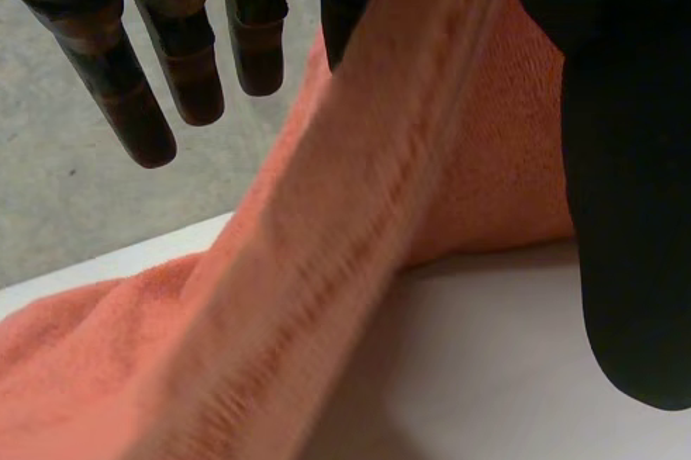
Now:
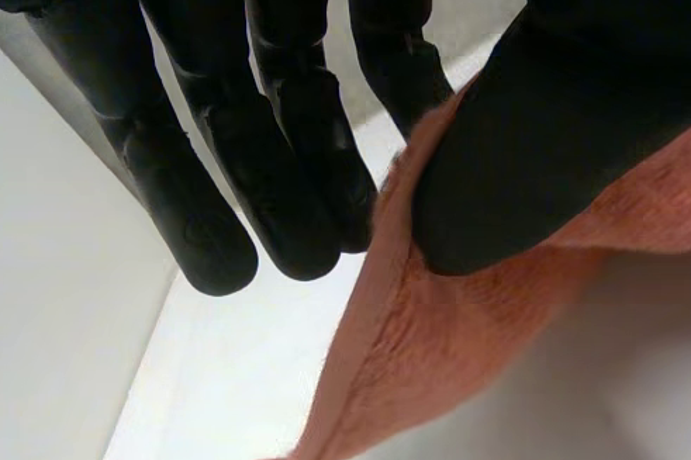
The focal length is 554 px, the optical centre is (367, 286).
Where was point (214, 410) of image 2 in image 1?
out of view
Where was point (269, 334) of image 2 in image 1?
out of view
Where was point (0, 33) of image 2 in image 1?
out of view
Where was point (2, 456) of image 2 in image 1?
out of view
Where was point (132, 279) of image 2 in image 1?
out of view
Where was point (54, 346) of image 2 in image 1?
out of view
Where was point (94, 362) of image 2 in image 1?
out of view
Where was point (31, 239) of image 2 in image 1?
out of view
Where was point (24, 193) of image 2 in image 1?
out of view
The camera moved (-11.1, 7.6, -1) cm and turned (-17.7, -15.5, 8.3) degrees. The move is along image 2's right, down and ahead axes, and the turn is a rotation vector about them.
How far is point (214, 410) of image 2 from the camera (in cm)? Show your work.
Match in image 1: out of view, so can't triangulate
Depth by eye ≈ 36.9 cm
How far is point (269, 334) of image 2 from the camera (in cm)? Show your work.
Match in image 1: out of view, so can't triangulate
Depth by eye ≈ 40.6 cm
